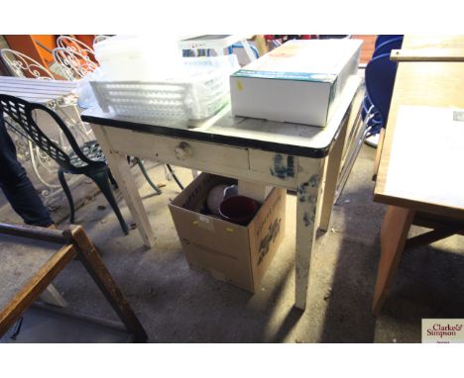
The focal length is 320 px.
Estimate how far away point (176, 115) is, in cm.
108.0
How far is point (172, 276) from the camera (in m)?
1.651
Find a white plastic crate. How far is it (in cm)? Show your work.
Position in the image: (172, 93)
Edges: (99, 105), (228, 82)
Apparent size = sqrt((228 - 99)**2 + (105 - 82)**2) = 131 px
Real size ~ 44.2 cm
Distance = focal length * real size / apparent size = 320 * 44.2 / 131 = 108.0 cm
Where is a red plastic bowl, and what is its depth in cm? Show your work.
Position in the image: (238, 210)
Edges: (219, 210), (257, 209)
Apparent size = sqrt((257 - 219)**2 + (210 - 209)**2) = 38 px
Real size ~ 17.6 cm
Distance = focal length * real size / apparent size = 320 * 17.6 / 38 = 148.2 cm
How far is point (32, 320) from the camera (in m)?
1.372
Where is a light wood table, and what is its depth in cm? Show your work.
Position in the image: (239, 161)
Edges: (98, 140), (336, 175)
Apparent size = sqrt((336 - 98)**2 + (175 - 140)**2) = 241 px
Real size ~ 79.9 cm
Distance = focal length * real size / apparent size = 320 * 79.9 / 241 = 106.1 cm
